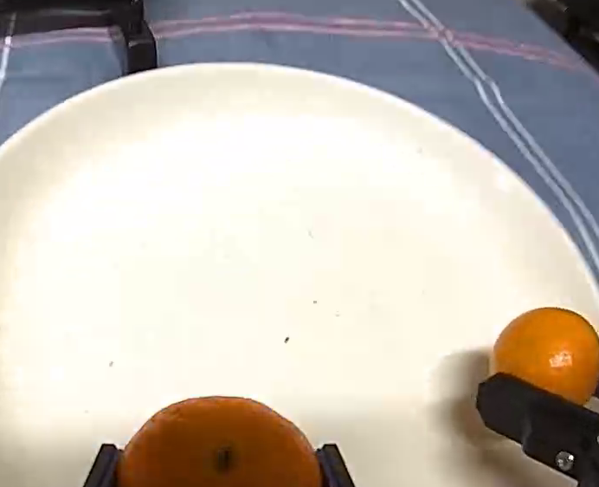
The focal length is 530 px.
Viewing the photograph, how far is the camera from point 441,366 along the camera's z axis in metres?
0.194

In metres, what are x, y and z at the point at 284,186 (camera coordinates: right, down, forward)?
(-0.006, -0.025, 0.236)

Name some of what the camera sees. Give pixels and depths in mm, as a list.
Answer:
- wide white ceramic plate (216, 222): 215 mm

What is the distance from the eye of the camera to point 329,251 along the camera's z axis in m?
0.218

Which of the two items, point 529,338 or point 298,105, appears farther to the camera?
point 298,105

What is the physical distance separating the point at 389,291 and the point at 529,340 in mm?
68

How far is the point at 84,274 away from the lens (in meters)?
0.182

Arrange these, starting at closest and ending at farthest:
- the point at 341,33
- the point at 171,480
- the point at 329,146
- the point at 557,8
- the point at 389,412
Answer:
the point at 171,480 → the point at 389,412 → the point at 329,146 → the point at 341,33 → the point at 557,8

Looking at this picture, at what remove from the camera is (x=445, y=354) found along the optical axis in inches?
7.78

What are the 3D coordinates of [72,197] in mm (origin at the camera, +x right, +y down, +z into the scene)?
(-88, -20, 196)

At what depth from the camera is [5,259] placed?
0.166m

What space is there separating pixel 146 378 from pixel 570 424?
0.129m

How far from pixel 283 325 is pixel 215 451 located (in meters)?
0.095

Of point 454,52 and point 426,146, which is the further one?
point 454,52

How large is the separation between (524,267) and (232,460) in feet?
0.591

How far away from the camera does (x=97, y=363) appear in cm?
16.1

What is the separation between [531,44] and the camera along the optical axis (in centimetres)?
42.9

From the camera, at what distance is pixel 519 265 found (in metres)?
0.230
